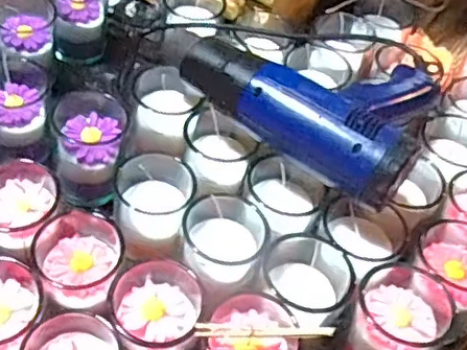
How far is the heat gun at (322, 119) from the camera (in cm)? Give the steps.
Edge pixels: (202, 38), (414, 161)
Actual size ≈ 22.9 cm
Size in the image = √((414 - 202)² + (161 - 38)²) = 245 px
Focal length ≈ 630 px
Depth = focal length · actual size / size in the image = 630 · 22.9 / 245 = 58.9 cm
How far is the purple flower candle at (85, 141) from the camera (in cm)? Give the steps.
Edge pixels: (96, 91), (71, 203)
Actual size ≈ 11.3 cm
Size in the image = √((96 - 71)² + (203 - 91)²) = 115 px
Depth = focal length · actual size / size in the image = 630 · 11.3 / 115 = 61.9 cm
